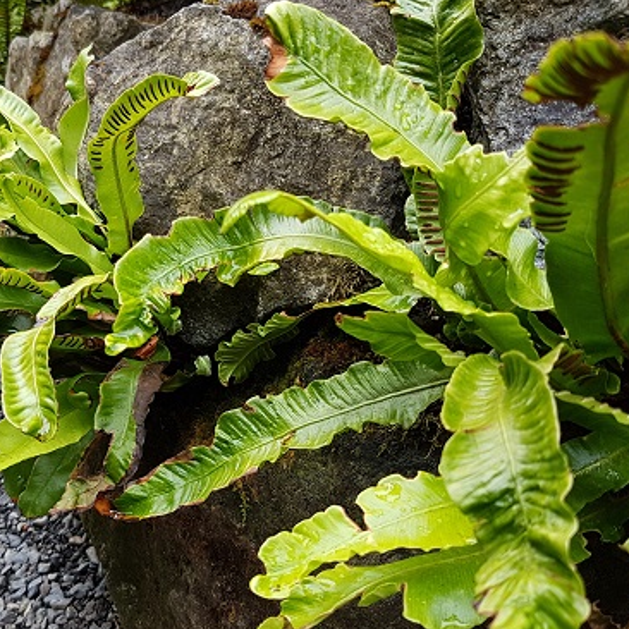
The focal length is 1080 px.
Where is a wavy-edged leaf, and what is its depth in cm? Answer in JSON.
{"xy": [516, 514], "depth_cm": 76.4}
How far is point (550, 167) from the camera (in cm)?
79.2
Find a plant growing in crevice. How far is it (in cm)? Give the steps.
Location: (4, 289)
Edges: (11, 93), (21, 509)
Apparent size = sqrt((21 - 11)**2 + (509 - 93)**2) = 416 px
True size ~ 46.7 cm
Distance = focal length * true size / apparent size = 1080 * 46.7 / 416 = 121.2 cm
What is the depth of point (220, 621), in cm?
113.5
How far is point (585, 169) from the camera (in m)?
0.788
